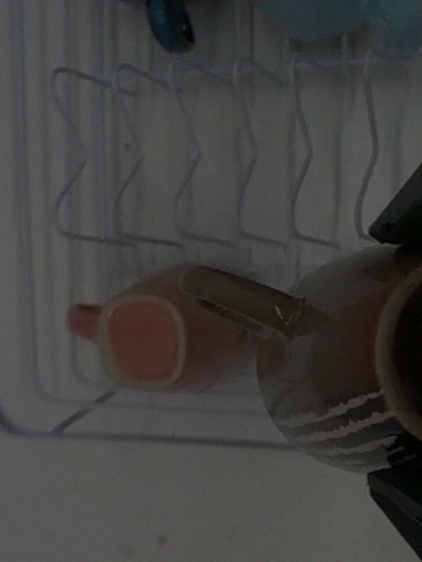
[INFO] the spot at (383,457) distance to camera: 131 mm.
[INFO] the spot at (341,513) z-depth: 383 mm.
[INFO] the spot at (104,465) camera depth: 431 mm.
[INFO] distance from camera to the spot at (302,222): 389 mm.
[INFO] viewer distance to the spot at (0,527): 457 mm.
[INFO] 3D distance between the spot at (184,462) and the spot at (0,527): 143 mm.
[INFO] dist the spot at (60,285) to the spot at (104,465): 118 mm.
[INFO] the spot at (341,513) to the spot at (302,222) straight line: 174 mm.
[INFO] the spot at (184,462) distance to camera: 414 mm.
